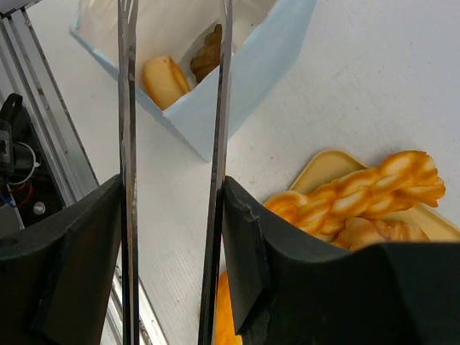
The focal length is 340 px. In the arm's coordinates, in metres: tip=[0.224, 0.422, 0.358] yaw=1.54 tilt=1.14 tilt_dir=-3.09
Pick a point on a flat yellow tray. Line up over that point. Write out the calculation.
Flat yellow tray: pixel (321, 165)
Spot straight below the gripper: (221, 213)
Gap right in the image ≈ 0.137 m
Gap up in the image ≈ 0.064 m
Image right, in the arm's axes = (cos(yaw), sin(yaw)) = (cos(1.54), sin(1.54)) = (0.031, 1.000)
Image up, in the arm's axes = (-sin(yaw), cos(yaw)) = (-1.000, 0.031)
Move = gap right * image right + gap up * image up = 0.137 * (0.031, 1.000) + 0.064 * (-1.000, 0.031) = (-0.060, 0.139) m
New position = tip + move = (0.224, 0.422) + (-0.060, 0.139) = (0.164, 0.561) m
Distance to move = sqrt((-0.060)^2 + 0.139^2) = 0.151 m
Lined up before the move (within 0.02 m)? 0.151 >= 0.02, so no
